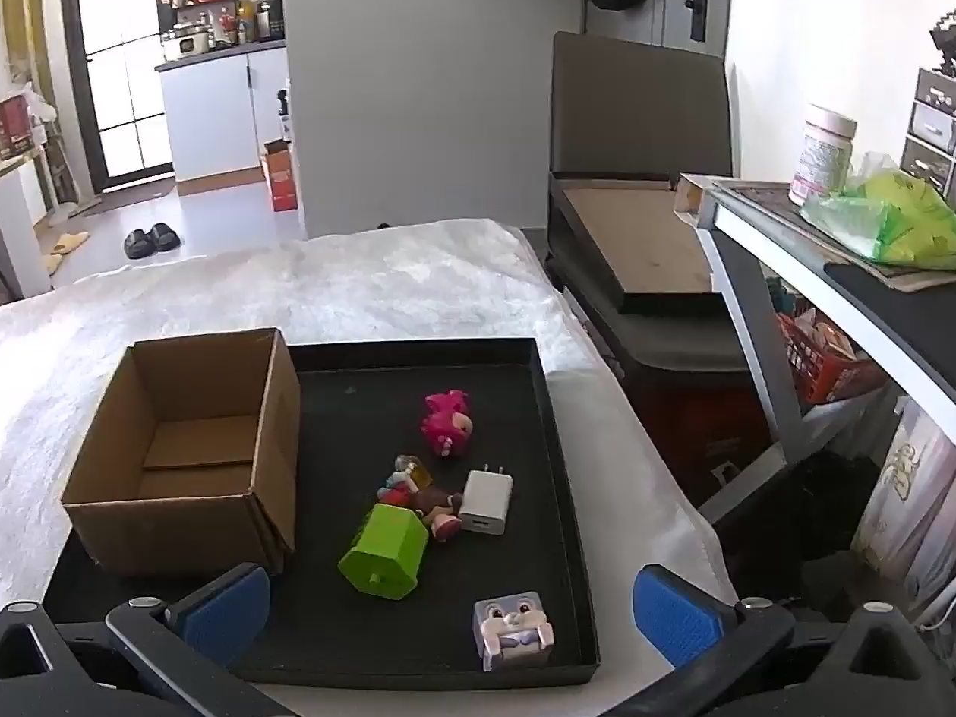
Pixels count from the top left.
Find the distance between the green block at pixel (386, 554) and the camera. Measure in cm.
approximately 36.7 centimetres

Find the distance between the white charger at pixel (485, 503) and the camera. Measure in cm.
approximately 43.5 centimetres

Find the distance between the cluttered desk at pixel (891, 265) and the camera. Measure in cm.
approximately 29.9 centimetres

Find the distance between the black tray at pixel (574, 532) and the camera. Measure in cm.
approximately 40.6 centimetres

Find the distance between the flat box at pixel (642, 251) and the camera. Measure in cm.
approximately 79.2 centimetres

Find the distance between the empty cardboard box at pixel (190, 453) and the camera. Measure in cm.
approximately 48.7 centimetres

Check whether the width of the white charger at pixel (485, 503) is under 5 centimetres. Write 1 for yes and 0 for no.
1

